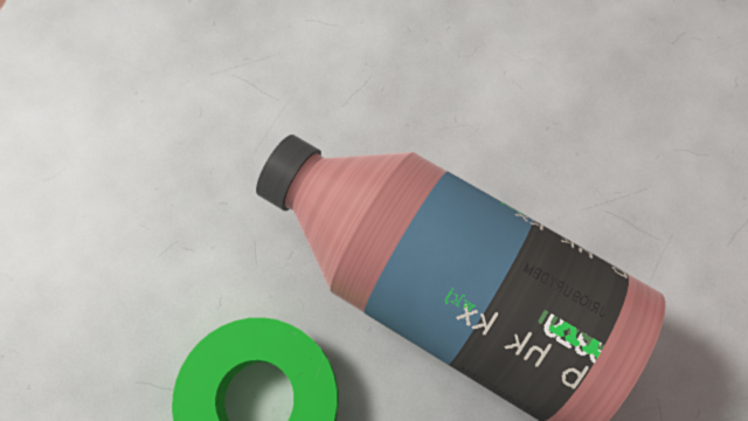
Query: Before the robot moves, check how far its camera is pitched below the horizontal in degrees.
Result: 74
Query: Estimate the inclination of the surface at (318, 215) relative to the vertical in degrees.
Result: 43
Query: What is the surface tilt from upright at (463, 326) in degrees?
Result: 49
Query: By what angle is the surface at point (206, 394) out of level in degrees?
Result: 0
